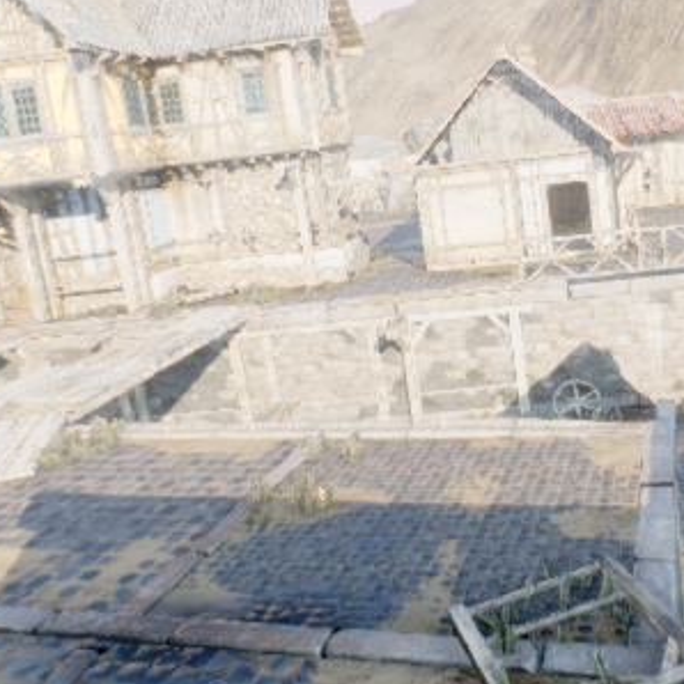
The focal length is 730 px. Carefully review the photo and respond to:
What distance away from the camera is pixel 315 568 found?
776 centimetres

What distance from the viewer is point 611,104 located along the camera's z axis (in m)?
29.3

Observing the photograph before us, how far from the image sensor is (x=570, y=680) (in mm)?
5492

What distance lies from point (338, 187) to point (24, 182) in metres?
8.43

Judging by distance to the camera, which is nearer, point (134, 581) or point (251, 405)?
point (134, 581)

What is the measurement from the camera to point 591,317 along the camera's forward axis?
1732cm

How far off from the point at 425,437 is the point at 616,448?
2.60 m

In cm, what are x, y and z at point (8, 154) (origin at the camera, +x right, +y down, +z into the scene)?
(-817, -486, 2000)

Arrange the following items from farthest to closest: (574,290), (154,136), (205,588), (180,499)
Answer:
(154,136), (574,290), (180,499), (205,588)

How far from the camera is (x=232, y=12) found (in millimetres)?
20994

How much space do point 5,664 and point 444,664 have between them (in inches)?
152

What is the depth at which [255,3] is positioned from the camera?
20.8 m

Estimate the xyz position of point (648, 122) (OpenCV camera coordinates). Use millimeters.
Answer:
(12226, -8742, 26853)

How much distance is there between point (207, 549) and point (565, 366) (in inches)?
462

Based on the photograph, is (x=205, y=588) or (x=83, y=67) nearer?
(x=205, y=588)

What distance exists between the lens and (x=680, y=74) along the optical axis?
5627 cm

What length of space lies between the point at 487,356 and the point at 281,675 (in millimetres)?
12841

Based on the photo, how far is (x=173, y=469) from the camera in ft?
35.5

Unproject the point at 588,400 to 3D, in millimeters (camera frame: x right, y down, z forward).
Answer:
(6196, 1445, 17827)

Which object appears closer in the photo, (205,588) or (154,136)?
(205,588)

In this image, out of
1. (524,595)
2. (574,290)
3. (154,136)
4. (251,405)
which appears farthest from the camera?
(154,136)

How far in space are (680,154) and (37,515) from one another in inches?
1011

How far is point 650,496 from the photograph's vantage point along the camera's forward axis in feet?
24.8
